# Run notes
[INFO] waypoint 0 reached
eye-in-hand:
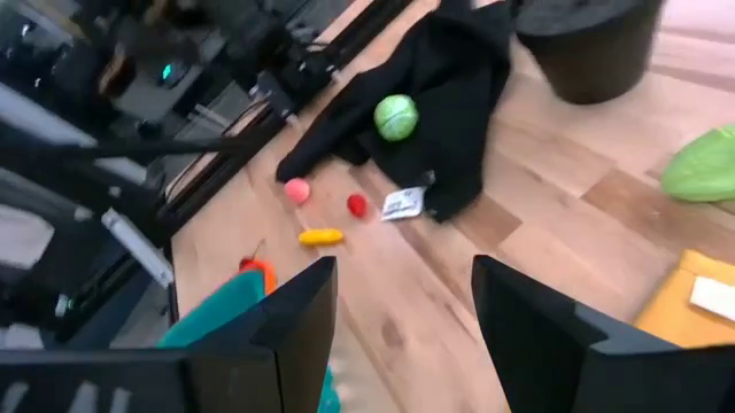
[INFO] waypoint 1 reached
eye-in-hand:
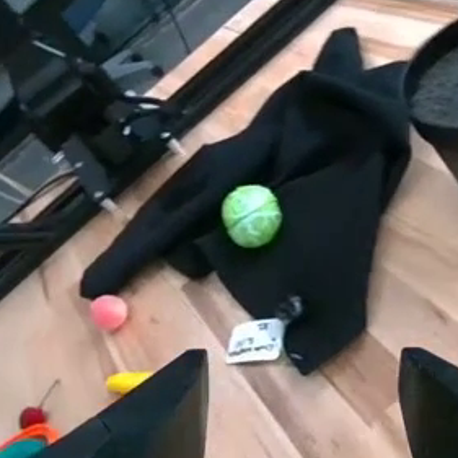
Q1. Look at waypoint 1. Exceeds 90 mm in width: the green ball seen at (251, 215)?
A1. nope

